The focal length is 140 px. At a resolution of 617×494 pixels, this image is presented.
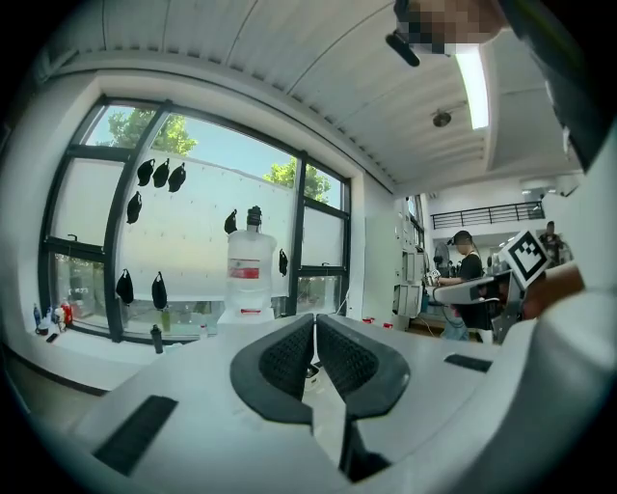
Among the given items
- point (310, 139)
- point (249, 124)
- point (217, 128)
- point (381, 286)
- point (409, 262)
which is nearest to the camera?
point (217, 128)

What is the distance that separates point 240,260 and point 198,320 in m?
0.902

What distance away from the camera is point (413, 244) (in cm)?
212.9

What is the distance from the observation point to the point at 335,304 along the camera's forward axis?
2062 mm

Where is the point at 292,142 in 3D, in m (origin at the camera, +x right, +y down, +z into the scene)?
(-0.240, -1.279, 1.581)

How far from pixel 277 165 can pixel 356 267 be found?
1701mm

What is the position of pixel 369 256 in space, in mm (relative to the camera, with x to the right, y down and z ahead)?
(784, 148, 1900)

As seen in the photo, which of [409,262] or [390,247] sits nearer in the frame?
[390,247]

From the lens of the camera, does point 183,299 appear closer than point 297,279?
Yes

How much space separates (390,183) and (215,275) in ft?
10.871

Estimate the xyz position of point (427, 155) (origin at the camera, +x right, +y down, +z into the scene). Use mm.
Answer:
(1861, -1444, 1762)

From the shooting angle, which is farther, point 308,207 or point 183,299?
point 308,207

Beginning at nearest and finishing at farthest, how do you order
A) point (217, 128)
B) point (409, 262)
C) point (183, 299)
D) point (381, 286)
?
1. point (183, 299)
2. point (217, 128)
3. point (381, 286)
4. point (409, 262)

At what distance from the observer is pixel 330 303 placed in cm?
200.3

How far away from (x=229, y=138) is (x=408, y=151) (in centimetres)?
247.0

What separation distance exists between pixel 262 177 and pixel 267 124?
602 millimetres

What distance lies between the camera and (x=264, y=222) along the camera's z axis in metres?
1.456

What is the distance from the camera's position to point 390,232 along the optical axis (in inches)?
67.51

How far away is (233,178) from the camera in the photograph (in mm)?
1263

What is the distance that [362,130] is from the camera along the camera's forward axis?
1.606 meters

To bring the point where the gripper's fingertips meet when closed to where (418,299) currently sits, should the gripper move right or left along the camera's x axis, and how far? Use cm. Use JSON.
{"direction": "right", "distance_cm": 136.1}

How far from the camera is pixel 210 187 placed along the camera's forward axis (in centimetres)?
112.7

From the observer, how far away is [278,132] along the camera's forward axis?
142.0 cm

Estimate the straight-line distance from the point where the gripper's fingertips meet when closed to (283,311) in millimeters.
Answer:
1604

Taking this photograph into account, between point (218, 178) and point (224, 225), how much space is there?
454mm

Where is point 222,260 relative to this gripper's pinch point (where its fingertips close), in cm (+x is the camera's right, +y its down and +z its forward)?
(-81.0, 8.7, 107.1)

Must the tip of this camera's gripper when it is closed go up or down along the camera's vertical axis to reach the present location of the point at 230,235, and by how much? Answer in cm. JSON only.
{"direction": "up", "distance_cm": 10.6}
